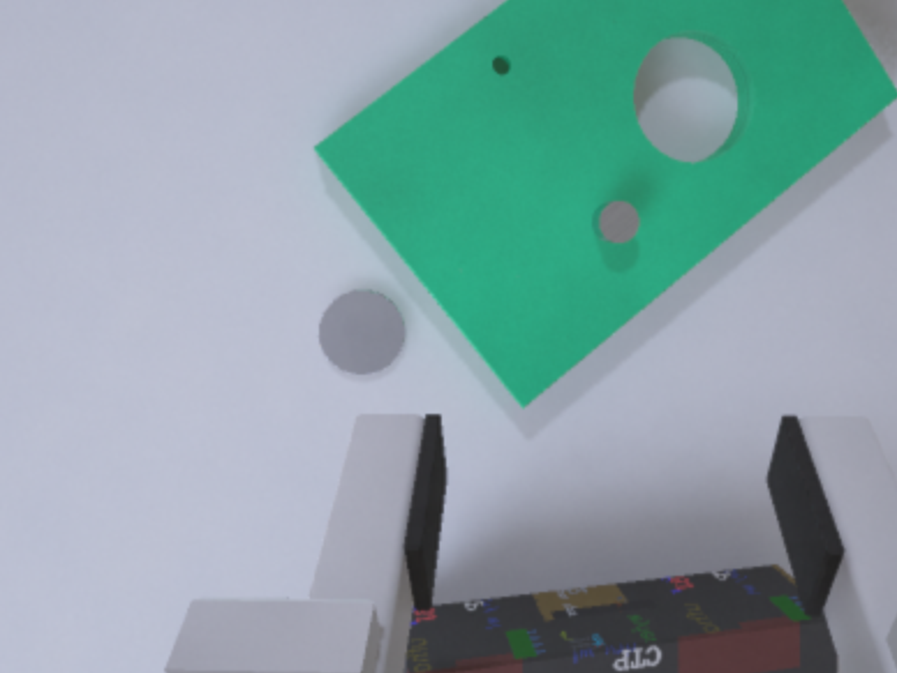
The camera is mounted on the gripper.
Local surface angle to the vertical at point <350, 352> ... 90°
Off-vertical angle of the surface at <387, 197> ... 90°
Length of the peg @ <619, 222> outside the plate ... 7 mm
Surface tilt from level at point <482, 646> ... 90°
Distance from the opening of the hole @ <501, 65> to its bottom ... 4 mm
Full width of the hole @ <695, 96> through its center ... 34 mm
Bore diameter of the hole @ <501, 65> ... 5 mm
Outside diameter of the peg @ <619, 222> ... 10 mm
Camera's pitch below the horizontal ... 79°
